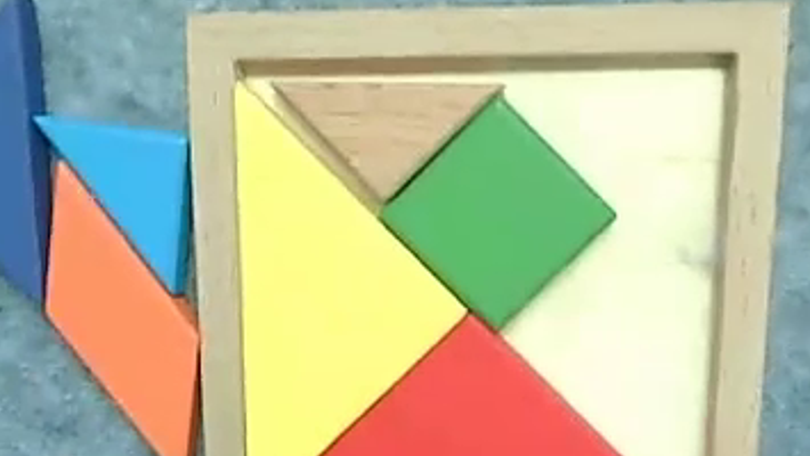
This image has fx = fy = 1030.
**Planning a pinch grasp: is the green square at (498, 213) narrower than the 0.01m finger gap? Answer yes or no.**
No

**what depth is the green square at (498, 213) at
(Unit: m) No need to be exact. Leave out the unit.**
0.21

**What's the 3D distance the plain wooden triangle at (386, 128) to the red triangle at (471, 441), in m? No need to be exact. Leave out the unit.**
0.07

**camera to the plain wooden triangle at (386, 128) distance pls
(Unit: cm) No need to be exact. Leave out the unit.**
21

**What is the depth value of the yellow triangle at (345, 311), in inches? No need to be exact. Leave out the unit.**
9

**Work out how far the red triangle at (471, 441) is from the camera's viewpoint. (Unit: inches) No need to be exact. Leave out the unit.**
9

